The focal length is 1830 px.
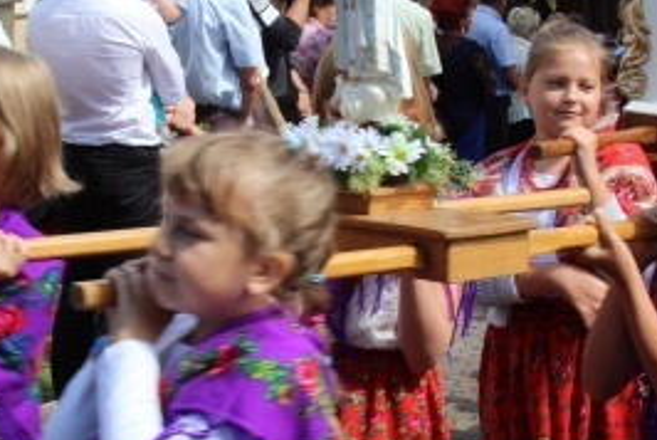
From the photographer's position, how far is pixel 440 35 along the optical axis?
11824mm

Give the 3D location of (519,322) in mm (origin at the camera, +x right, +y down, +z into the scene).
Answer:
(498, 266, 4798)

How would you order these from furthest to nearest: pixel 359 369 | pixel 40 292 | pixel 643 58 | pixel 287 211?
pixel 643 58 → pixel 359 369 → pixel 40 292 → pixel 287 211

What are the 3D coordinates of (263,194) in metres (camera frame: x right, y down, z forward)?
(-0.10, -0.04, 2.76)

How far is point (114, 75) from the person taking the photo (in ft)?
21.8

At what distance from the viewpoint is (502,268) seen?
3.36m

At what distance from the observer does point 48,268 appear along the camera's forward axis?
3444 millimetres

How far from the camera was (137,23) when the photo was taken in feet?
21.7

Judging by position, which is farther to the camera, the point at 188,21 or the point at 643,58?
the point at 188,21

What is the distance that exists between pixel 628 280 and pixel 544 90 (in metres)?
1.34

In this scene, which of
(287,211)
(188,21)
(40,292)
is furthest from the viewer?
(188,21)

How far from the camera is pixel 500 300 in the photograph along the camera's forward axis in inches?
186

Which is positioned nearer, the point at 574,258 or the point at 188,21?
the point at 574,258

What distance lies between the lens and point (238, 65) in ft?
26.8

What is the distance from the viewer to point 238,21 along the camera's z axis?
8.09 meters

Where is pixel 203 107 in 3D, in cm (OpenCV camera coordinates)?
(-56, -51, 823)

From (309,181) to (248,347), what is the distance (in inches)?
10.9

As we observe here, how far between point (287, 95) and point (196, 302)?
714 centimetres

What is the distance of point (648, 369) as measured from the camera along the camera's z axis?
362 centimetres

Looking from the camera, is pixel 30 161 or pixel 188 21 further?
pixel 188 21

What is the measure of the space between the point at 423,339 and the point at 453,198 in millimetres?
364

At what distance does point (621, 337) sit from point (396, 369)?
824 mm

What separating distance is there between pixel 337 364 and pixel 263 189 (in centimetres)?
172
